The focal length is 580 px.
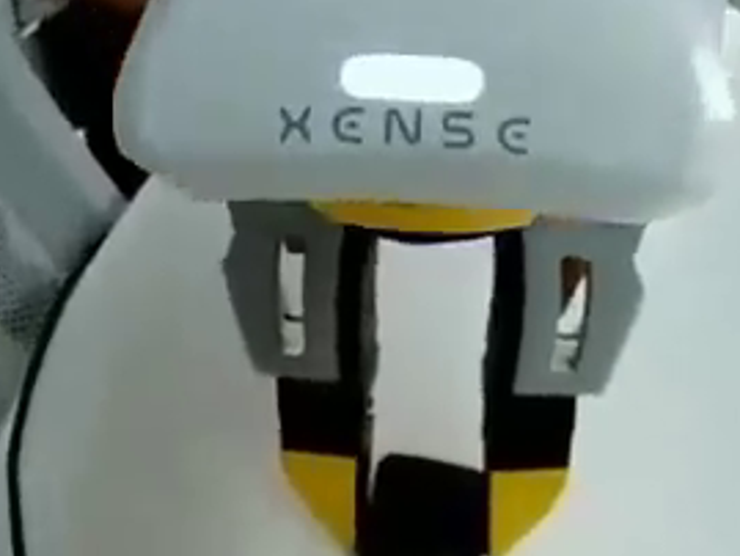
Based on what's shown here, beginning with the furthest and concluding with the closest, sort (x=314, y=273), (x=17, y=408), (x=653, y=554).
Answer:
1. (x=17, y=408)
2. (x=653, y=554)
3. (x=314, y=273)

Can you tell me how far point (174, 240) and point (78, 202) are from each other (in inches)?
2.35

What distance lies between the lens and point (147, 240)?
25.5 cm

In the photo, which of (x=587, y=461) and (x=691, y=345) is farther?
(x=691, y=345)

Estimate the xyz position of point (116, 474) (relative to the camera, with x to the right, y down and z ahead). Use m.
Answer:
(-0.095, 0.067, 0.191)

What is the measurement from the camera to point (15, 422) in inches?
7.80

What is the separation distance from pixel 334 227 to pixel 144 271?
0.151 m

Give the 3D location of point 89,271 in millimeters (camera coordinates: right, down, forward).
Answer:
(-128, -8, 244)

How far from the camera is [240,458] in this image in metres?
0.196

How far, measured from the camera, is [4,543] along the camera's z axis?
17.2cm

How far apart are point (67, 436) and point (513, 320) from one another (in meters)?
0.173

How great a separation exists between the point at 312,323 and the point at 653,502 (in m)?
0.149

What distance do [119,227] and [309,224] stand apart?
171mm

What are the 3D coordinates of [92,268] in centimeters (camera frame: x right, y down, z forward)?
(-12.7, -0.9, 24.5)

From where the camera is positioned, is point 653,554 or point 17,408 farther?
point 17,408

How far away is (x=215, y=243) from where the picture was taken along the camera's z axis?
0.254m

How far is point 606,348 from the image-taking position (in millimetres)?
124

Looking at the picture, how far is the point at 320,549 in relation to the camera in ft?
0.584

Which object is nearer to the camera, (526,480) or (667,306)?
(526,480)

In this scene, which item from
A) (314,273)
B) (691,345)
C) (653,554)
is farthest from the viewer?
(691,345)

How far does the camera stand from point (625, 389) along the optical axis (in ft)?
0.706

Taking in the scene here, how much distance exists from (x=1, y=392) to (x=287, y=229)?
0.698 ft

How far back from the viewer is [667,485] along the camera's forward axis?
190 mm
